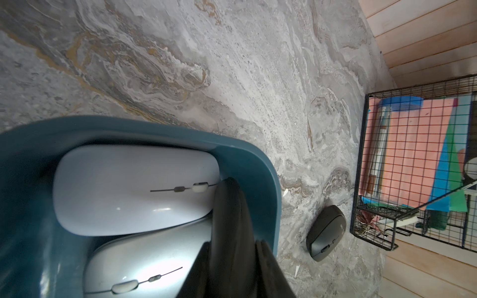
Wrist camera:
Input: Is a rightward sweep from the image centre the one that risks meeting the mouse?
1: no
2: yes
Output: 1
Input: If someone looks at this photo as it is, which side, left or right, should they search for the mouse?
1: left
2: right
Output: 1
